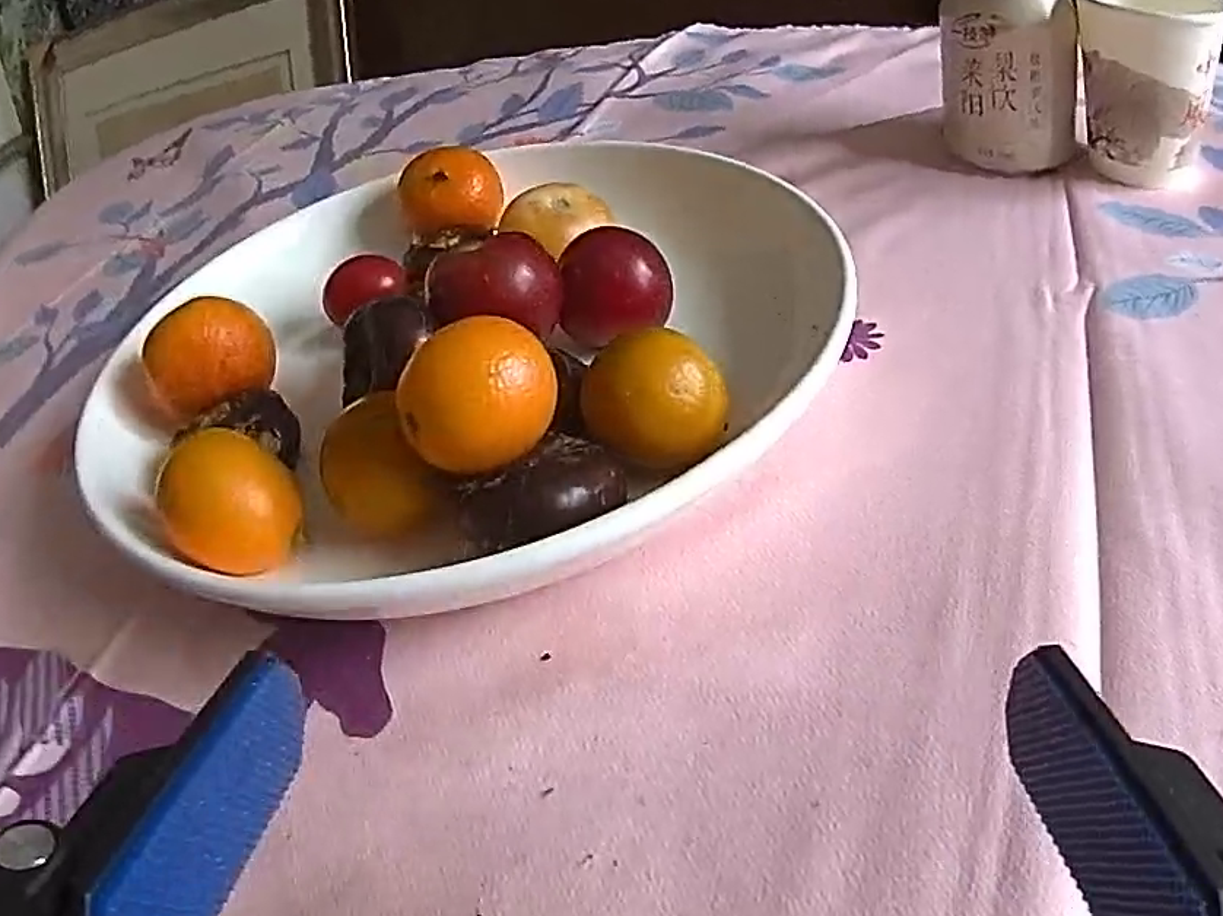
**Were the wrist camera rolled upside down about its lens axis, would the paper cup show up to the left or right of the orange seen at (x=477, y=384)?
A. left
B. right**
A. left

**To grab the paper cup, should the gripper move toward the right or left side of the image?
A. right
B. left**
A. right

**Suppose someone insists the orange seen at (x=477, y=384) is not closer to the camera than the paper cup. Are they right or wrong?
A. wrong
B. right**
A. wrong

